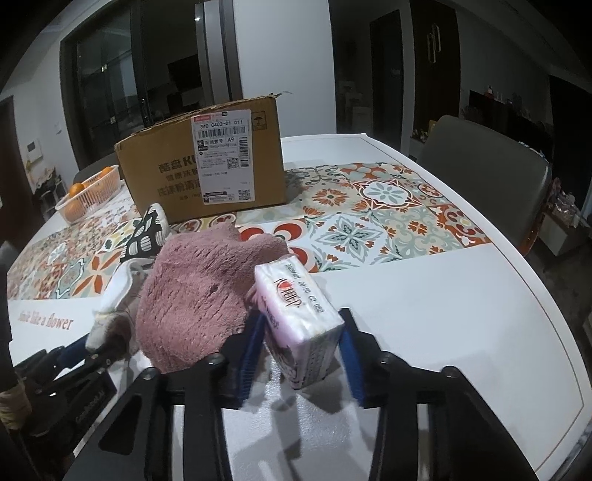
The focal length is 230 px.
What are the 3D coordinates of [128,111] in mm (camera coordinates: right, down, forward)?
(-2422, -2036, 2069)

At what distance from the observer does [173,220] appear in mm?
301

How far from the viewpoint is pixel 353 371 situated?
79 millimetres

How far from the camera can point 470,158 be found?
337 mm

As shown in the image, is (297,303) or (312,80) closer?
(297,303)

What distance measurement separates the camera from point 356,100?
2.90 meters

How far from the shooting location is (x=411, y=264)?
0.21m

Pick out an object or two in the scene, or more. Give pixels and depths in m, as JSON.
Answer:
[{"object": "pink tissue pack", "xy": [299, 318], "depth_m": 0.100}]

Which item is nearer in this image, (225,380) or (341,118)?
(225,380)

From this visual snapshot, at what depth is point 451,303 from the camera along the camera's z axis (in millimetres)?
170

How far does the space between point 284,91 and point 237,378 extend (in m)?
1.52

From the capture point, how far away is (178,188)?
0.885 feet

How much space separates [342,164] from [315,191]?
135mm

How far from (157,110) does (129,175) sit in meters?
3.89

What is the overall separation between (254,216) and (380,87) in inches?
135.35

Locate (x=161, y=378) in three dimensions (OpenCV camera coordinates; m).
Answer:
(-0.051, 0.046, 0.064)

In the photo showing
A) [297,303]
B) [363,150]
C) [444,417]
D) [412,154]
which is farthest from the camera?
[412,154]

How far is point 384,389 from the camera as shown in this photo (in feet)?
0.21
